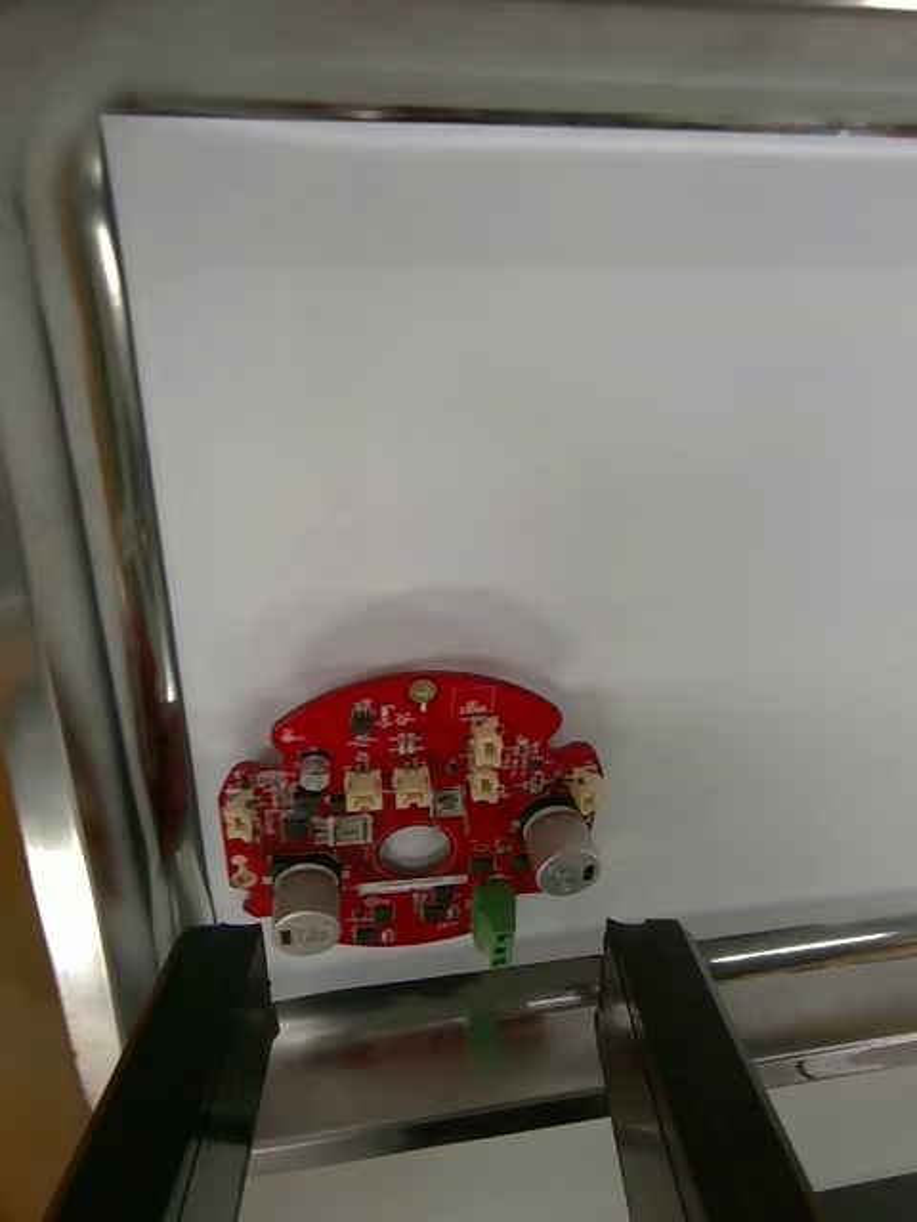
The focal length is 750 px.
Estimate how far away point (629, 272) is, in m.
0.157
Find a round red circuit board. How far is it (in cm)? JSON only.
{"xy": [409, 831], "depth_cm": 18.3}
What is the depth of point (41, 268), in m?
0.130
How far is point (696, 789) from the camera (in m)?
0.201
